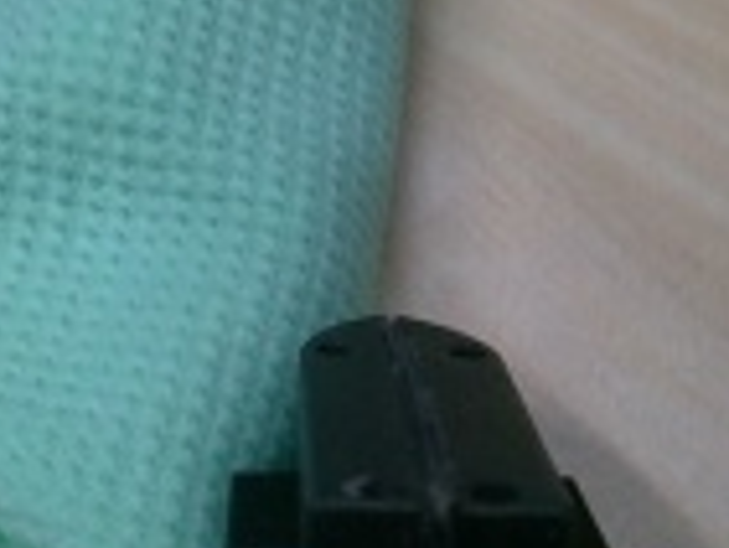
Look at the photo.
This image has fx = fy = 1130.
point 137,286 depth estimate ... 9.4 centimeters
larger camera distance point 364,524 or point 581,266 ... point 581,266
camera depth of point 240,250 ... 9.6 centimeters
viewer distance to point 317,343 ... 9.3 centimeters
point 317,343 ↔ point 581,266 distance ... 4.3 centimeters
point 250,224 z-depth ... 9.7 centimeters
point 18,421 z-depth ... 8.8 centimeters
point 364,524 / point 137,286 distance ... 3.3 centimeters
